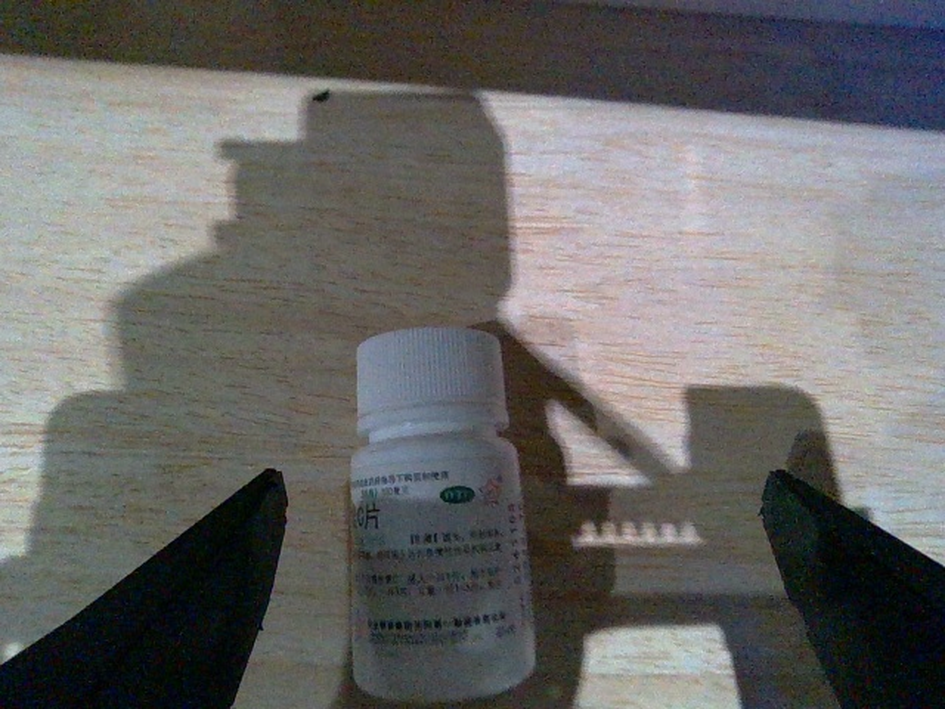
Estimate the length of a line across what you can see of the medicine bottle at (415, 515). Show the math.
Actual size: about 2.9 cm
Edges: (352, 516), (523, 514)
Apparent size = sqrt((523 - 352)^2 + (516 - 514)^2) = 171 px
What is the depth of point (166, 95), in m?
0.139
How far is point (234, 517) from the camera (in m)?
0.086
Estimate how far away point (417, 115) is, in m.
0.141
